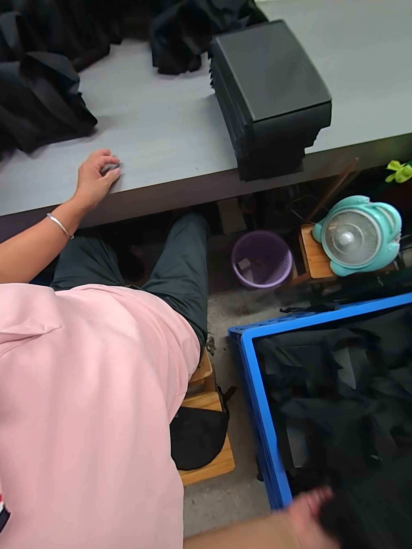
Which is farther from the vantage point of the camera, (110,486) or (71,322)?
(71,322)

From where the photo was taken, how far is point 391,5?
0.61 m

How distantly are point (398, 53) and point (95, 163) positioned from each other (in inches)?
35.75

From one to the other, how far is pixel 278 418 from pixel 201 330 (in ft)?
1.00

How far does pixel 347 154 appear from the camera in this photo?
1.742 ft

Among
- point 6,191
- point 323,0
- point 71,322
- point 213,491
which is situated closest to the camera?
point 71,322

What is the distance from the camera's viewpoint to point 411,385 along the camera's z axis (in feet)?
1.68

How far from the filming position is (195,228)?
55.5 centimetres

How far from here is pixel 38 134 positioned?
484mm

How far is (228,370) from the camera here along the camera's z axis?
3.466 ft

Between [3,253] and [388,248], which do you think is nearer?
[3,253]

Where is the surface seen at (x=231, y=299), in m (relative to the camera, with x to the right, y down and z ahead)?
(0.148, 0.143, 1.133)

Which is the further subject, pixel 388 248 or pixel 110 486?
pixel 388 248

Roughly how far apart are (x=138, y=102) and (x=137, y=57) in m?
0.15

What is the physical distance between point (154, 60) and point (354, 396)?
3.396 feet

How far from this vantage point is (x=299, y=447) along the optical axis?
474 millimetres

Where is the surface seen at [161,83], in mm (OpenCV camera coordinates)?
(-127, -544, 560)

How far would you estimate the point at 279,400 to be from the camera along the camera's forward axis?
53.4 centimetres

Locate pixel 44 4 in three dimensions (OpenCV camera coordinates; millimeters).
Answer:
(-383, -641, 466)

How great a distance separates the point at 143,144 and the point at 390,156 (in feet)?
2.33

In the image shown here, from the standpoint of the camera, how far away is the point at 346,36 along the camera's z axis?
0.58 meters

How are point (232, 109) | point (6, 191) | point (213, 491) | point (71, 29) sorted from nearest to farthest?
1. point (232, 109)
2. point (6, 191)
3. point (71, 29)
4. point (213, 491)

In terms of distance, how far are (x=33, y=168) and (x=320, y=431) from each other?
0.93 meters
